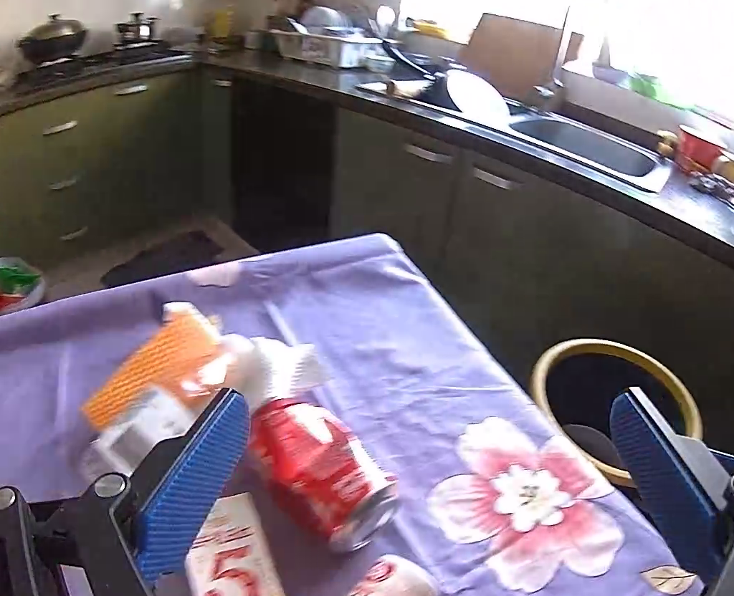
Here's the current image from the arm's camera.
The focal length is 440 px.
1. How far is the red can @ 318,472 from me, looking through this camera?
Estimated at 26.7 cm.
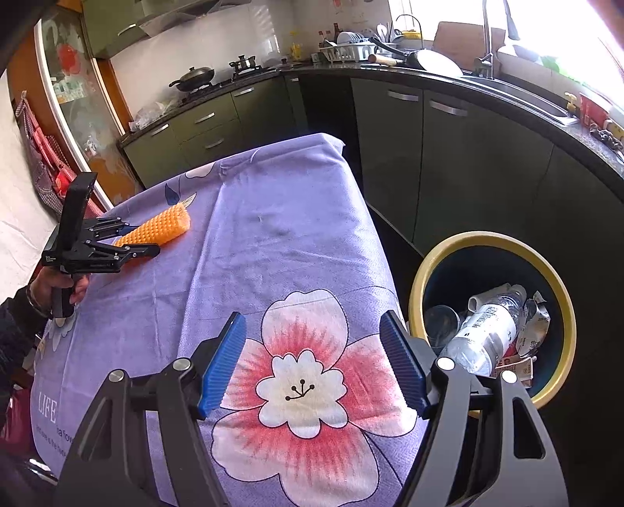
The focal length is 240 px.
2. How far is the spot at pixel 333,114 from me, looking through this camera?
Estimated at 109.7 cm.
